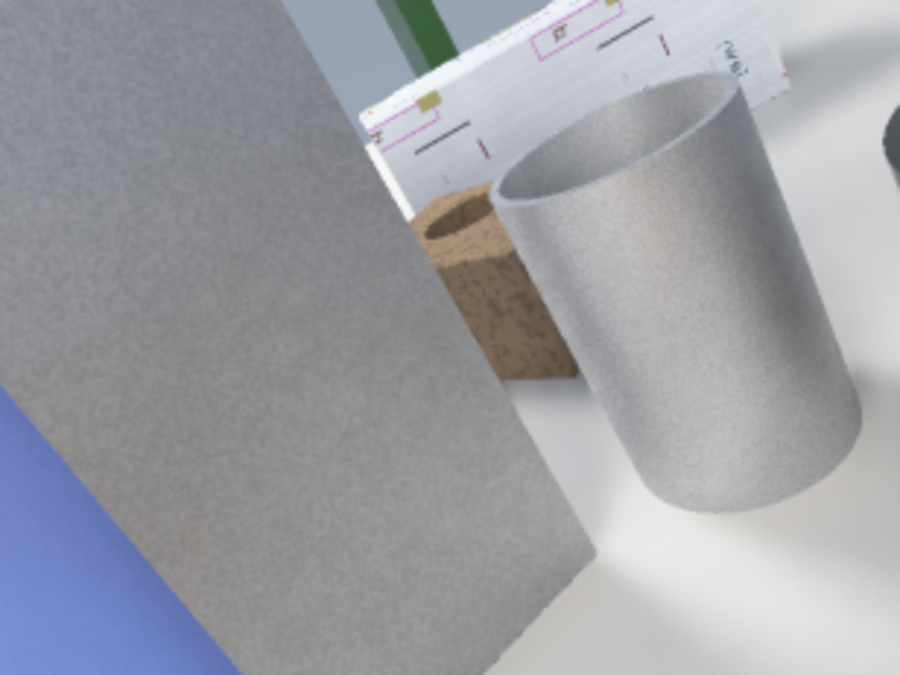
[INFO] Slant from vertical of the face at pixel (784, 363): 1°
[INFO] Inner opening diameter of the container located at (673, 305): 4.2 cm
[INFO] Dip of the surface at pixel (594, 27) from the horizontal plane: 90°
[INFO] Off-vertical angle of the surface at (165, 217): 0°
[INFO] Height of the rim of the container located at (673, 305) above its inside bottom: 6.5 cm
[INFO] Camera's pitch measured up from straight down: 68°
